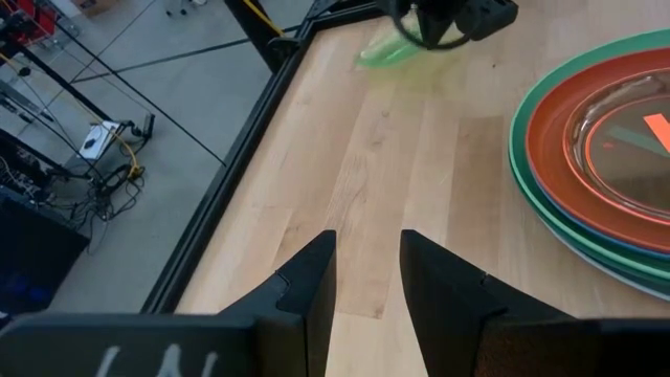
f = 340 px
Question: How far should I advance the hand so its fingertips are level with the orange plate at (639, 230) in centimeters? Digits only.
Answer: 9.9

Question: Left of the end effector or right of it, where's the orange plate at (639, 230)?
Answer: right

Question: At what distance from the camera does the red-orange plate at (573, 171) appear in centimeters? Digits only.
Answer: 26.4

Question: To center the gripper on the red-orange plate at (573, 171), go left or right?
Answer: right

